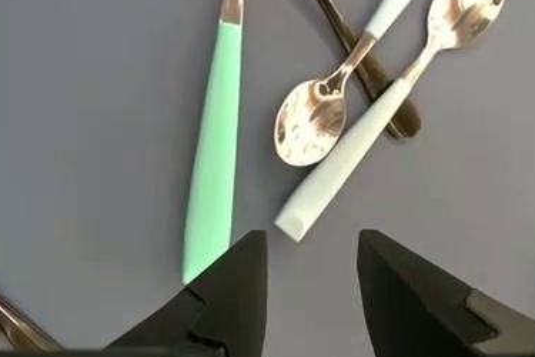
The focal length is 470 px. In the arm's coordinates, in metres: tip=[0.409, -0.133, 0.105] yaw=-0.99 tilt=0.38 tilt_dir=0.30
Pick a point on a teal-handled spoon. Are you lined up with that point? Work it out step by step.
Teal-handled spoon: pixel (214, 136)
Going straight down, the gripper lands at: (282, 223)
Error right in the image ≈ -0.029 m
Error up in the image ≈ 0.037 m
Image right, in the arm's axes = (cos(yaw), sin(yaw)) = (cos(-0.99), sin(-0.99)) = (0.549, -0.836)
Image up, in the arm's axes = (-sin(yaw), cos(yaw)) = (0.836, 0.549)
Move = error right * image right + error up * image up = -0.029 * (0.549, -0.836) + 0.037 * (0.836, 0.549) = (0.015, 0.045) m
Goal = tip + move = (0.409, -0.133) + (0.015, 0.045) = (0.424, -0.088) m
Length of the move = sqrt(0.015^2 + 0.045^2) = 0.047 m
Lined up (within 0.02 m)? 0.047 >= 0.02, so no
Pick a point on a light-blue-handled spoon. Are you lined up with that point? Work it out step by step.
Light-blue-handled spoon: pixel (383, 123)
Going straight down, the gripper lands at: (282, 223)
Error right in the image ≈ 0.048 m
Error up in the image ≈ 0.045 m
Image right, in the arm's axes = (cos(yaw), sin(yaw)) = (cos(-0.99), sin(-0.99)) = (0.549, -0.836)
Image up, in the arm's axes = (-sin(yaw), cos(yaw)) = (0.836, 0.549)
Move = error right * image right + error up * image up = 0.048 * (0.549, -0.836) + 0.045 * (0.836, 0.549) = (0.064, -0.015) m
Goal = tip + move = (0.409, -0.133) + (0.064, -0.015) = (0.473, -0.148) m
Length of the move = sqrt(0.064^2 + (-0.015)^2) = 0.066 m
Lined up (within 0.02 m)? 0.066 >= 0.02, so no
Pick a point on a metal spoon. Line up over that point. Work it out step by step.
Metal spoon: pixel (318, 114)
Going straight down, the gripper lands at: (282, 223)
Error right in the image ≈ 0.017 m
Error up in the image ≈ 0.048 m
Image right, in the arm's axes = (cos(yaw), sin(yaw)) = (cos(-0.99), sin(-0.99)) = (0.549, -0.836)
Image up, in the arm's axes = (-sin(yaw), cos(yaw)) = (0.836, 0.549)
Move = error right * image right + error up * image up = 0.017 * (0.549, -0.836) + 0.048 * (0.836, 0.549) = (0.049, 0.012) m
Goal = tip + move = (0.409, -0.133) + (0.049, 0.012) = (0.458, -0.121) m
Length of the move = sqrt(0.049^2 + 0.012^2) = 0.050 m
Lined up already (within 0.02 m)? 0.050 >= 0.02, so no
